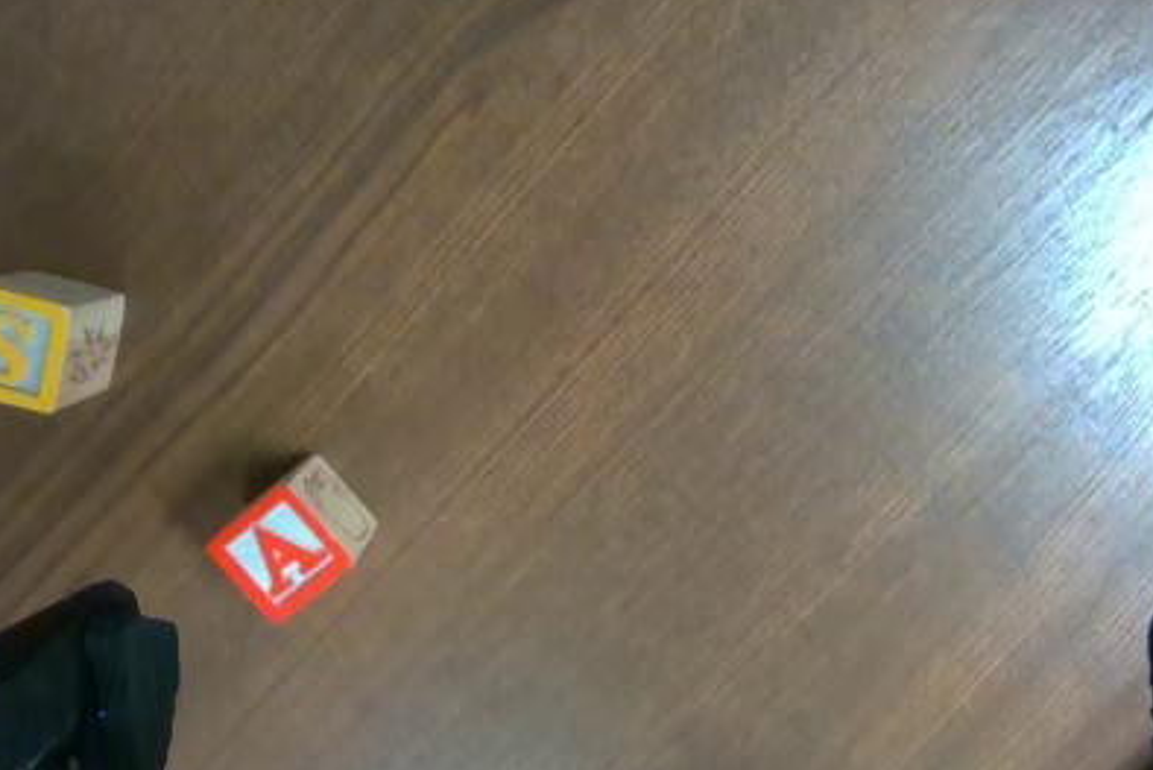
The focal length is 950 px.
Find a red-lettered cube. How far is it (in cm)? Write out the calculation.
Location: (288, 548)
Endpoints: (260, 500), (332, 581)
Size in pixels = √((332 - 260)² + (581 - 500)²) = 108 px
Actual size ≈ 3.0 cm
Depth = focal length × actual size / size in pixels = 950 × 3.0 / 108 = 26.4 cm
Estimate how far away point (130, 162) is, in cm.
27.8
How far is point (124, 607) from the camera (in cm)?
8.6
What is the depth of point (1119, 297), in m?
0.291
